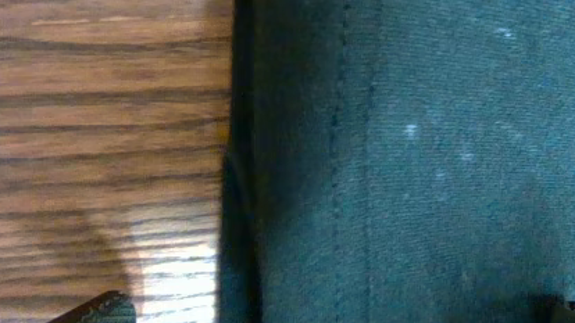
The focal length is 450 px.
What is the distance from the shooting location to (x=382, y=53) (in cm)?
8.8

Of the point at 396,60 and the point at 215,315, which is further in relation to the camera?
the point at 215,315

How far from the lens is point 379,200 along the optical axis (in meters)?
0.095

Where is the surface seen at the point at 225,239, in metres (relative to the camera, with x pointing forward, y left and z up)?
(0.101, 0.013, -0.017)

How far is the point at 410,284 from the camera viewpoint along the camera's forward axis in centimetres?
9.9

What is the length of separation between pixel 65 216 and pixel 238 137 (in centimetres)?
3.9

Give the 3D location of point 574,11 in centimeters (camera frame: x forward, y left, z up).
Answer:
(8.7, -6.0, 3.2)

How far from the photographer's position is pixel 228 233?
0.101 metres

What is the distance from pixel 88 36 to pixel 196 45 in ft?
0.064

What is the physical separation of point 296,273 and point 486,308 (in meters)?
0.046

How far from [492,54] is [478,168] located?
0.080 feet

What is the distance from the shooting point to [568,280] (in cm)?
9.9

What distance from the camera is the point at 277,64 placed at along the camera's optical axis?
0.292 feet

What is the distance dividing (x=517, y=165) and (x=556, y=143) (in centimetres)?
1.0

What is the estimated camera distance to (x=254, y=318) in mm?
105

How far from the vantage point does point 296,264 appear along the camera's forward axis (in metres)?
0.098

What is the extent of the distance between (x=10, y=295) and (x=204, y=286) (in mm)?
40

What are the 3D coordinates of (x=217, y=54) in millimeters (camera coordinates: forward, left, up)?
(91, 13, 21)

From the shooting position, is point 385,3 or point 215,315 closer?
point 385,3

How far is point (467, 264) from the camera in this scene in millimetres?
99
